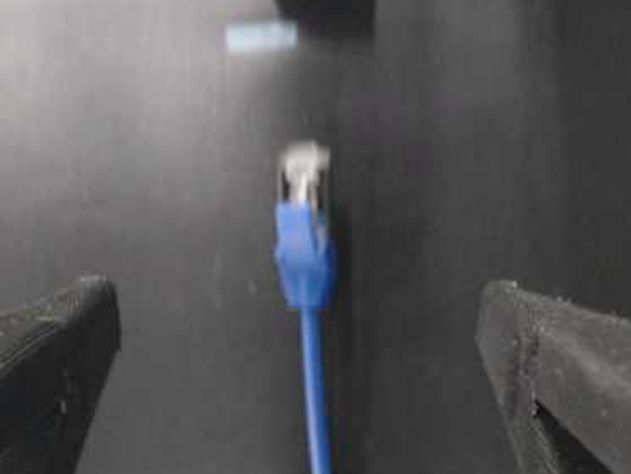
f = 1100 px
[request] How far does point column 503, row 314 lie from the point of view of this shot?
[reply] 6.0 inches from the camera.
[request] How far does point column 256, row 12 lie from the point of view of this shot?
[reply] 11.0 inches from the camera.
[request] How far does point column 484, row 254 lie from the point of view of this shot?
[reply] 10.3 inches from the camera.
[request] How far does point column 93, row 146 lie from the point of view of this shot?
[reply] 10.8 inches from the camera.
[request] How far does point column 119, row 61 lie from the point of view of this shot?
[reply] 10.9 inches from the camera.
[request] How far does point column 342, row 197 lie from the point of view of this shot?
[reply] 10.5 inches from the camera.
